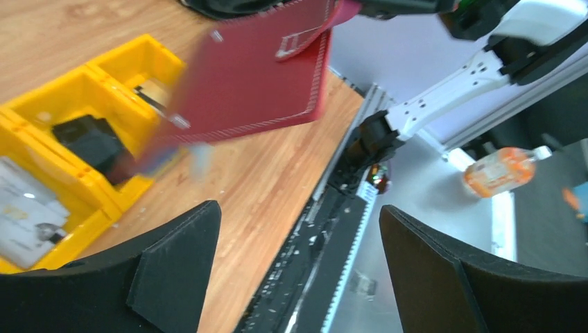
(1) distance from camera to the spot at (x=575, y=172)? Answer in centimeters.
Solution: ~365.1 cm
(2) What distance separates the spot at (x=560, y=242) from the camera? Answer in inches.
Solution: ~106.1 in
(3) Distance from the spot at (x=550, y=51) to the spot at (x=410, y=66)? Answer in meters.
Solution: ~0.423 m
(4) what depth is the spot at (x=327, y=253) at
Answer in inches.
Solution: ~21.7 in
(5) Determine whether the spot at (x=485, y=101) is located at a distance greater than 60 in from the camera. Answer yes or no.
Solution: No
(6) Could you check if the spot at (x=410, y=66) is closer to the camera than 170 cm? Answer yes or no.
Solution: Yes
